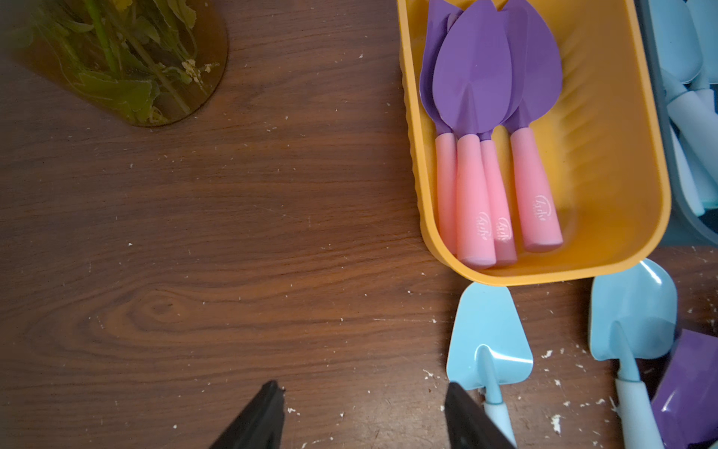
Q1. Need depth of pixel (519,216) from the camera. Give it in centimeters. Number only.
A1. 21

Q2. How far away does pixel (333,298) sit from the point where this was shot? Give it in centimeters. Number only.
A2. 23

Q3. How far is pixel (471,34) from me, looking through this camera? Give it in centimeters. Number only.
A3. 20

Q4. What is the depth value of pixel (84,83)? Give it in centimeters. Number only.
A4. 19

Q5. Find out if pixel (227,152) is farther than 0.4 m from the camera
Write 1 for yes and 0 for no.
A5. 0

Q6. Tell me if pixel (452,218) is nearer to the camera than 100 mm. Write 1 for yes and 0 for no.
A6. 0

